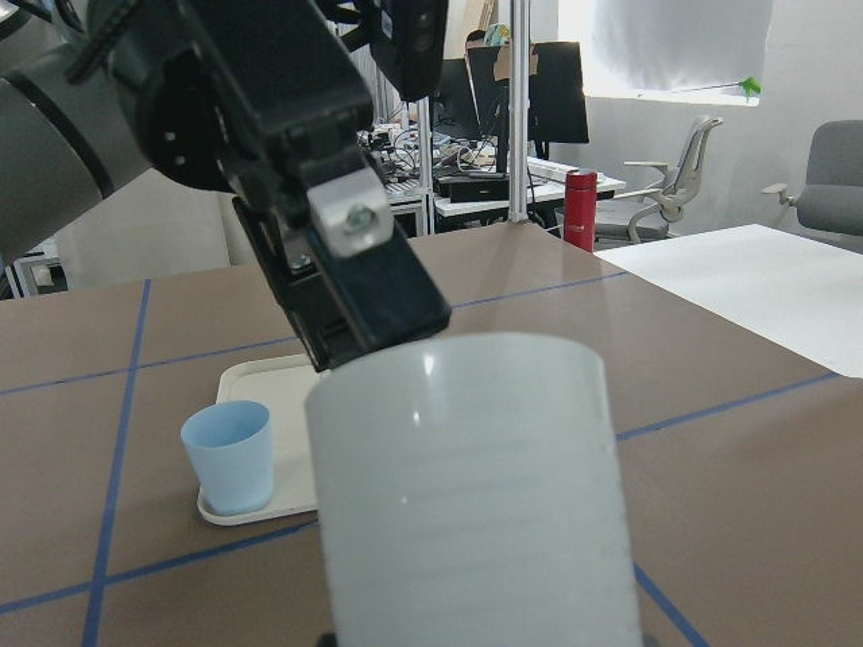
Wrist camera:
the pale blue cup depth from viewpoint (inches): 21.3
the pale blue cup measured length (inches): 4.0
